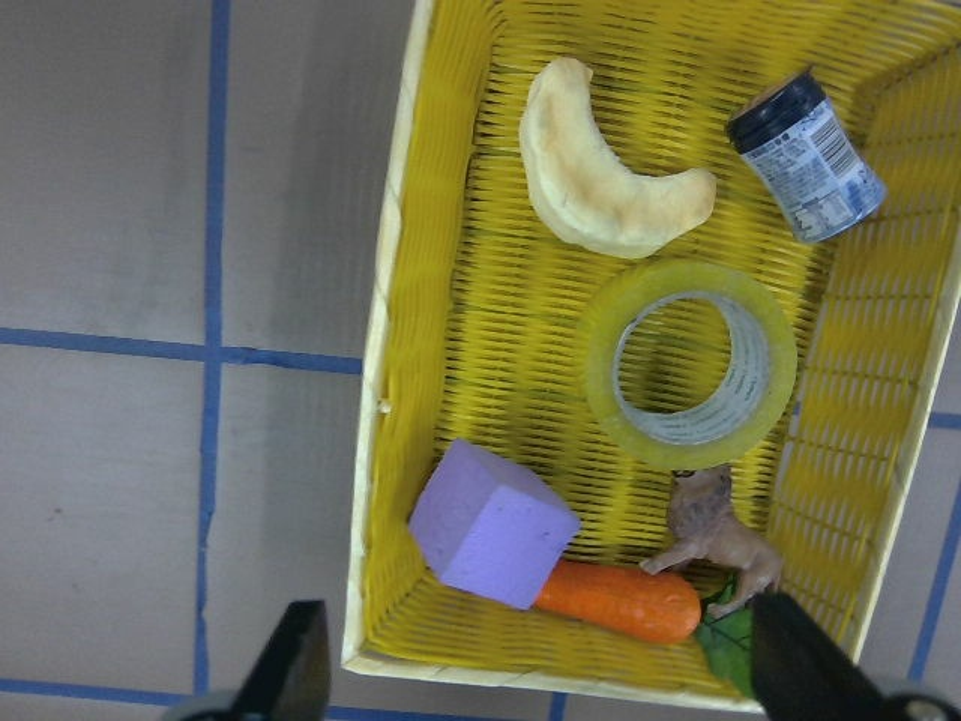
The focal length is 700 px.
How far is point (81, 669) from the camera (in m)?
0.457
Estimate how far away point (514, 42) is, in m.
0.373
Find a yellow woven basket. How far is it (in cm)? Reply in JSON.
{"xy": [472, 359], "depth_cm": 40.7}
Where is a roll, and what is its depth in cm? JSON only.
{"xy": [709, 434], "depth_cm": 37.6}
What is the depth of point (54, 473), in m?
0.428
